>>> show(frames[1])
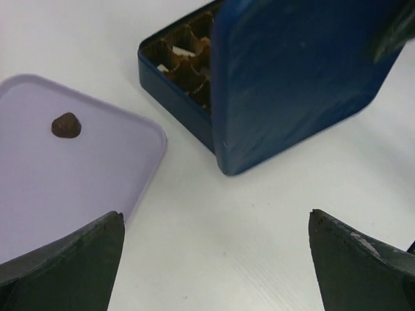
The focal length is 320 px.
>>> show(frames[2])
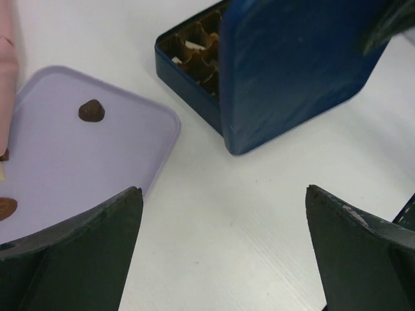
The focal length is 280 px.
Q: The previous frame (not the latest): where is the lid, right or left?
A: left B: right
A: B
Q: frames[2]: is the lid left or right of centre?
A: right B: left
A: A
